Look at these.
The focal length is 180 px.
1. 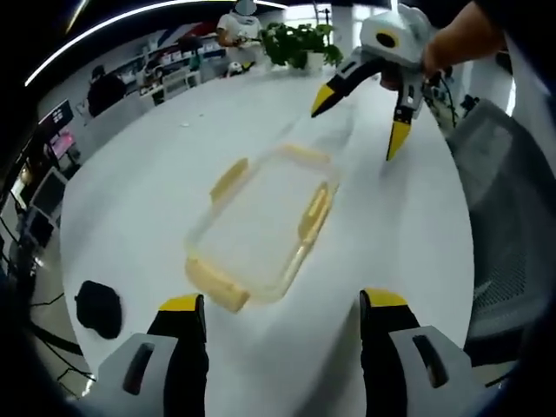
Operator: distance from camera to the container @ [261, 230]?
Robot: About 17.4 centimetres.
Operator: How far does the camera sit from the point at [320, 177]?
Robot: About 21.4 centimetres.
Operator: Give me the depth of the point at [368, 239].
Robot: About 15.9 centimetres.
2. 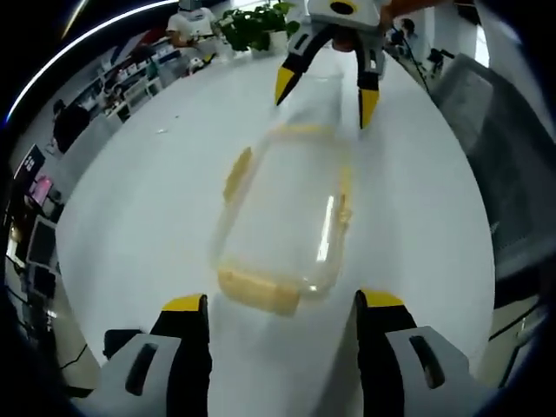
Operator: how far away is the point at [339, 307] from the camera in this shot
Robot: About 11.7 centimetres.
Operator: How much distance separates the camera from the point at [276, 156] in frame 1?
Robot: About 24.9 centimetres.
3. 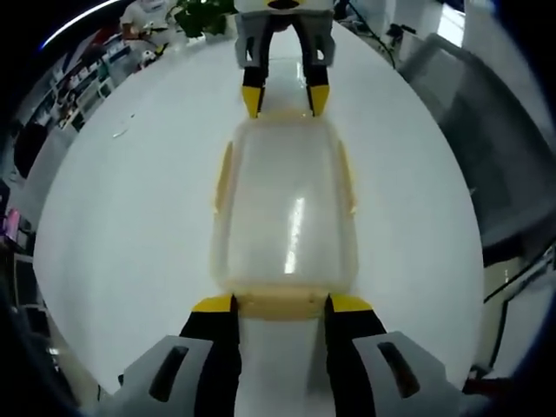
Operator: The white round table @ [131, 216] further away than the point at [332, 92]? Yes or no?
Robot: No.
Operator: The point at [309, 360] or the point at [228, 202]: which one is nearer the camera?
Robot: The point at [309, 360].
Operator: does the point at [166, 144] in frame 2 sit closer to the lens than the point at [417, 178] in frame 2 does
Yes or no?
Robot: No.
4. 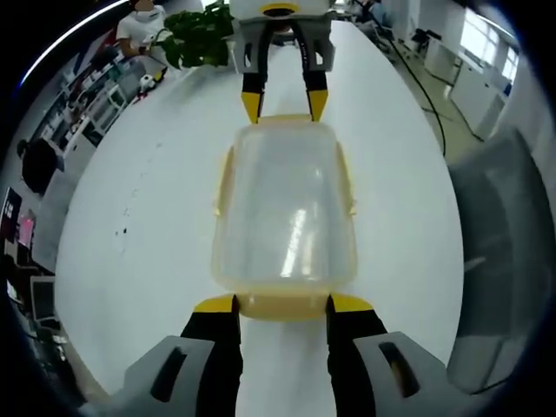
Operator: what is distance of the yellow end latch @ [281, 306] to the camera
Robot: About 10.9 centimetres.
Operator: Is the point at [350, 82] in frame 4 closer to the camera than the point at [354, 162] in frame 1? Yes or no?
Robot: No.
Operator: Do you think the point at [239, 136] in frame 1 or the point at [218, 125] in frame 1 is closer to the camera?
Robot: The point at [239, 136] in frame 1.
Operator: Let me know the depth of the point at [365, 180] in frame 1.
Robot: About 20.9 centimetres.
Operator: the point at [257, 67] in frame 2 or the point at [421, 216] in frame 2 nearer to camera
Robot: The point at [421, 216] in frame 2.
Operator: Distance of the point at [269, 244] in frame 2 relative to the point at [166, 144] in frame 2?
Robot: About 28.8 centimetres.
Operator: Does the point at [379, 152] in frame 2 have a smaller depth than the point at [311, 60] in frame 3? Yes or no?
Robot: No.
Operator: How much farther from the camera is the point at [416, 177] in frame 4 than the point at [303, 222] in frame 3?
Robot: 8.7 centimetres.
